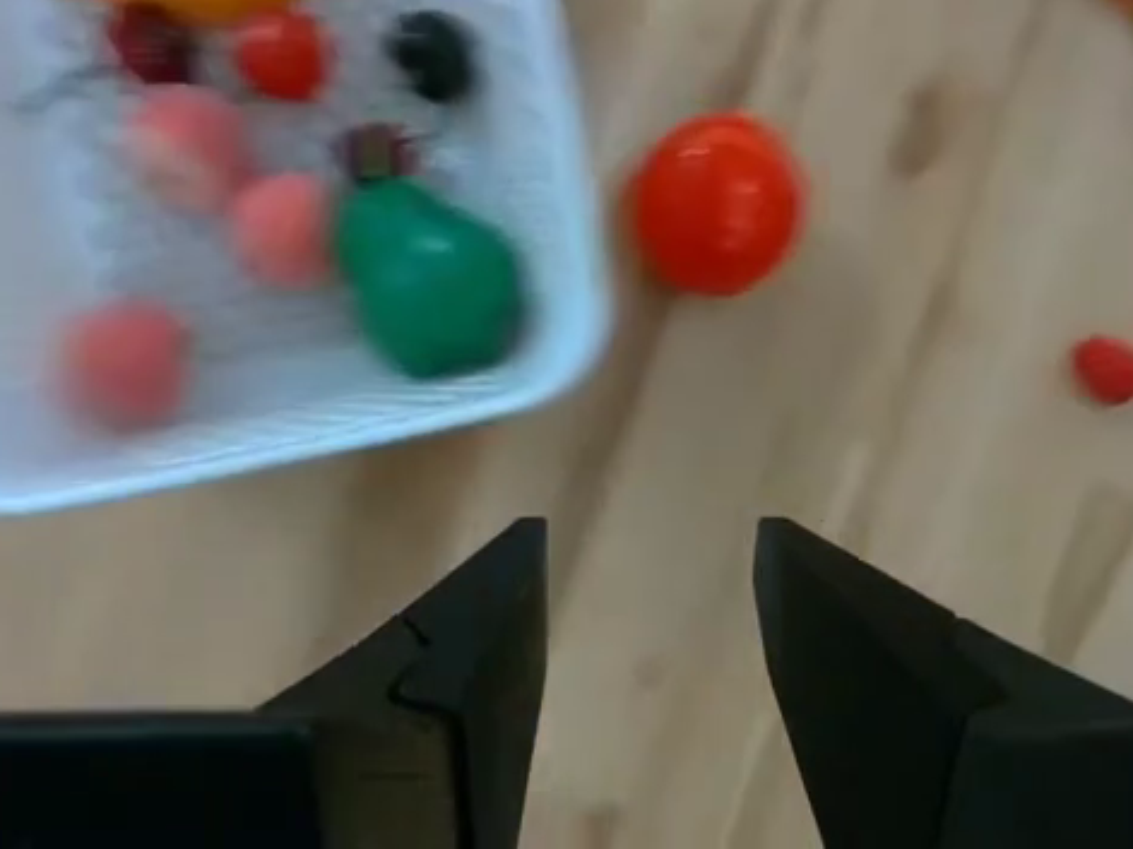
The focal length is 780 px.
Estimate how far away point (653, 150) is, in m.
0.238
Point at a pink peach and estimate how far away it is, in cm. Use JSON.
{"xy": [186, 140], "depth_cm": 21.7}
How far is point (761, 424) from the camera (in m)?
0.275
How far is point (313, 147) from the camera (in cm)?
23.5
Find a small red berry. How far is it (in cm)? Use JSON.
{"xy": [1114, 366], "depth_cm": 28.8}
